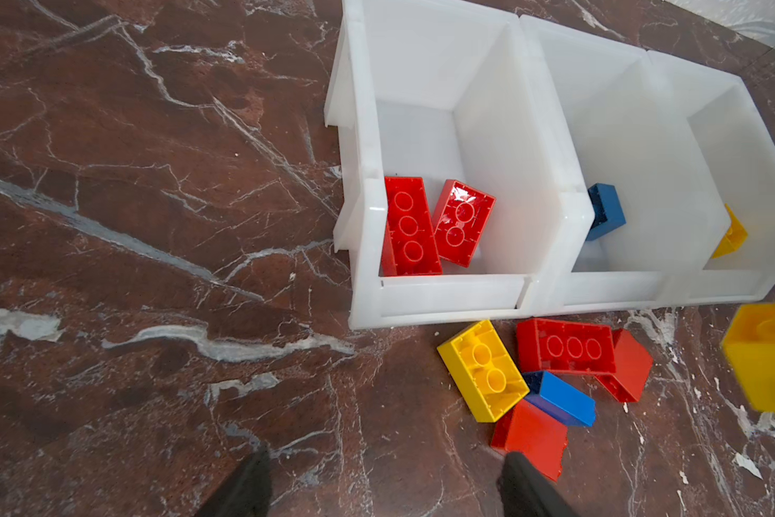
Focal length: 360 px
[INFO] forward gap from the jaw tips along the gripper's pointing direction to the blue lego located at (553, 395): 9.4 cm
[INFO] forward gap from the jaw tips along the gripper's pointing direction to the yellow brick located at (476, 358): 11.1 cm
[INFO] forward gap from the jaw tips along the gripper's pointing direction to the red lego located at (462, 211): 17.4 cm
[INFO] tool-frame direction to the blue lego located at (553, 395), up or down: Down
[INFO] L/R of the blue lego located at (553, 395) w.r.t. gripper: Right
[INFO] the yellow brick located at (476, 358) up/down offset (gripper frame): 5.6 cm down
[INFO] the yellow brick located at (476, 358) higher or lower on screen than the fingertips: Higher
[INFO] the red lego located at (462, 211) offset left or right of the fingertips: 5.6 cm to the right
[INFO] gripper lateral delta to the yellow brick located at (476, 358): 5.8 cm to the right
